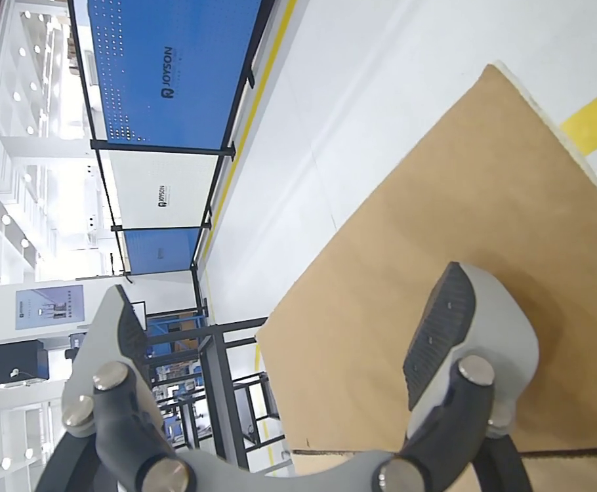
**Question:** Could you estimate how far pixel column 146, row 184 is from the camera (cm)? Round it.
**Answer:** 272

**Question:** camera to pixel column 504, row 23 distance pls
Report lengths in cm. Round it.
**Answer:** 83

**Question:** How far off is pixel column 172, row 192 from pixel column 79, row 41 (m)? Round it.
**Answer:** 1.42

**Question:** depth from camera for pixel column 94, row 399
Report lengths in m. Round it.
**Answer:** 0.07

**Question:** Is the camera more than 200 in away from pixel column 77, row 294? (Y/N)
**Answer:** N

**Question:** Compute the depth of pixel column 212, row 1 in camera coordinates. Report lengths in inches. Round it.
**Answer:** 63

